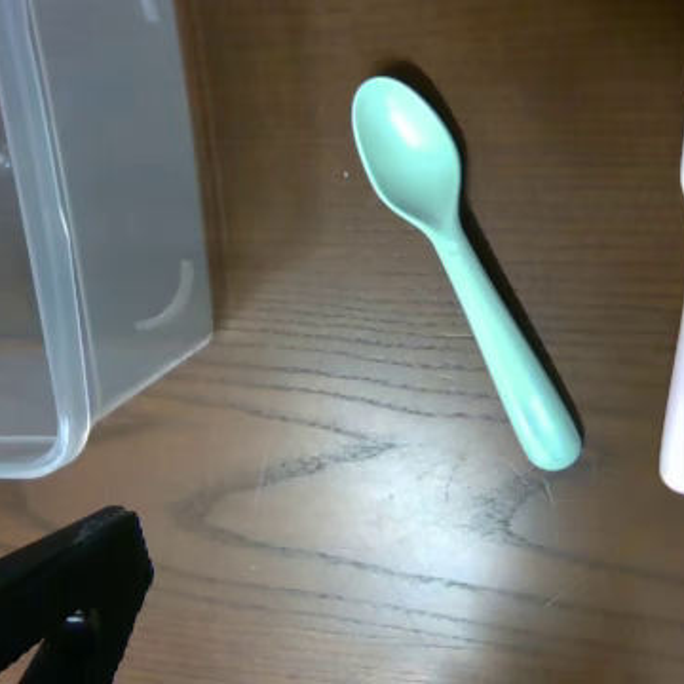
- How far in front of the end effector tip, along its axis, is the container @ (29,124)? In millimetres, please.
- 77 mm.
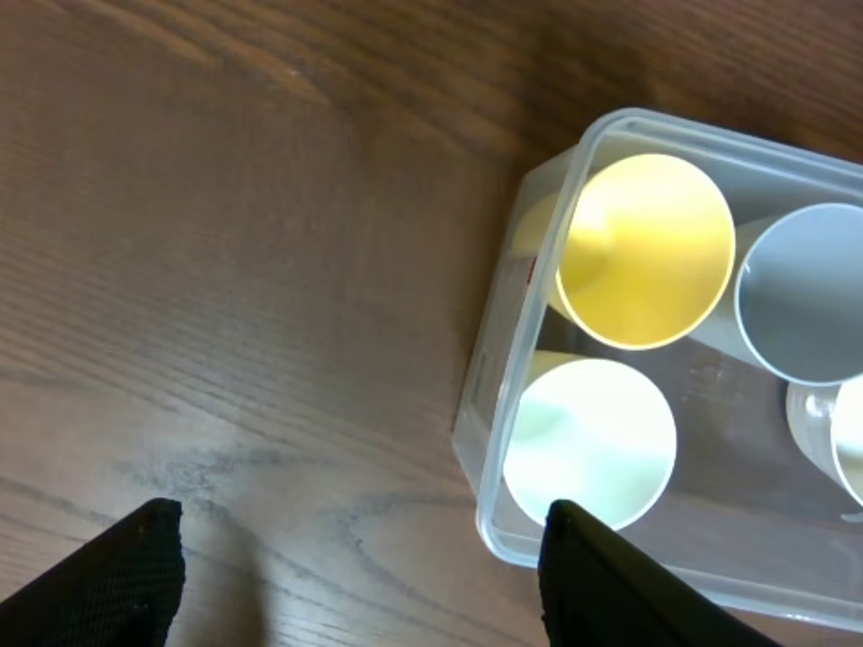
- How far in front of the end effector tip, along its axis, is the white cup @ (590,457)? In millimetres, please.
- 126 mm.
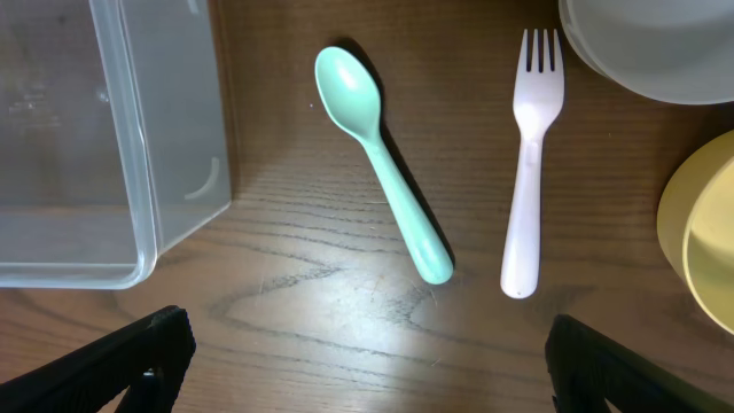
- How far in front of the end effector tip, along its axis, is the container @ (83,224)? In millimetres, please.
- 177 mm.
